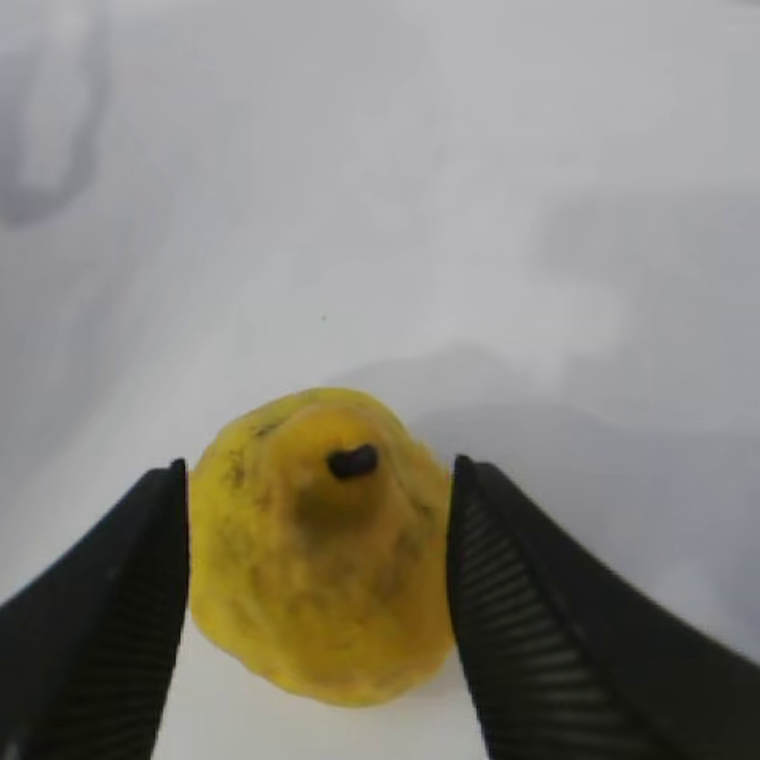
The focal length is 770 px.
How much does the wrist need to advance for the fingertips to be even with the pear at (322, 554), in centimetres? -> 1.9 centimetres forward.
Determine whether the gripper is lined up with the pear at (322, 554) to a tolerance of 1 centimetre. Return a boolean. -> False
